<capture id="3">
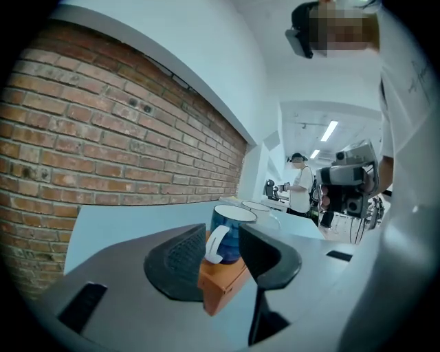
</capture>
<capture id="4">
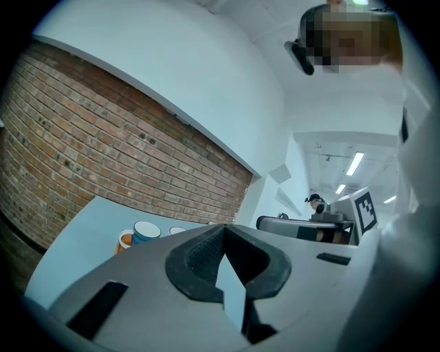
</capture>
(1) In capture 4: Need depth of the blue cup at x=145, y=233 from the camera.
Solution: 203 millimetres
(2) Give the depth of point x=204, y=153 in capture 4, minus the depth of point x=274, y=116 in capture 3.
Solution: -259 millimetres
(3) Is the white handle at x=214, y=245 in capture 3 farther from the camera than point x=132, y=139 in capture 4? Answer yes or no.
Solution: no
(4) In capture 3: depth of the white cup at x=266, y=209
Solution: 241 millimetres
